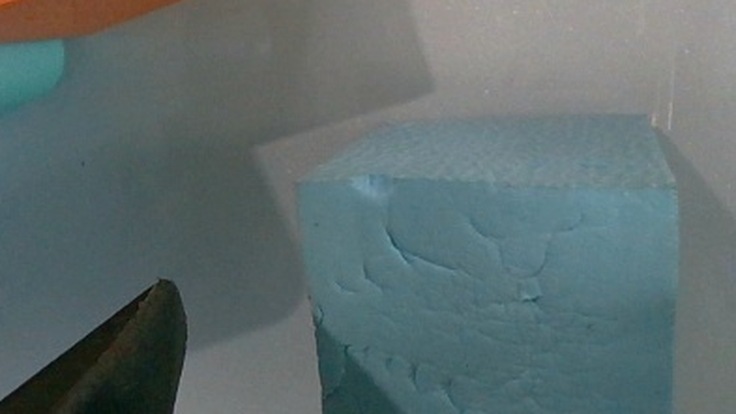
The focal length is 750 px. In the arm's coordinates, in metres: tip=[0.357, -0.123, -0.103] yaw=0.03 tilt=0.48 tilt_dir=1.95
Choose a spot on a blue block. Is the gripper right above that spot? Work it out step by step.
Blue block: pixel (493, 257)
Where the gripper would land: (477, 294)
Gap right in the image ≈ 0.002 m
Gap up in the image ≈ 0.006 m
Image right, in the arm's axes = (cos(yaw), sin(yaw)) = (cos(0.03), sin(0.03)) = (1.000, 0.030)
Image up, in the arm's axes = (-sin(yaw), cos(yaw)) = (-0.030, 1.000)
Move = gap right × image right + gap up × image up = 0.002 × (1.000, 0.030) + 0.006 × (-0.030, 1.000) = (0.002, 0.006) m
Target = tip + move = (0.357, -0.123) + (0.002, 0.006) = (0.359, -0.117) m
Distance to move = √(0.002² + 0.006²) = 0.006 m
Lined up (within 0.02 m)? 0.006 < 0.02, so yes
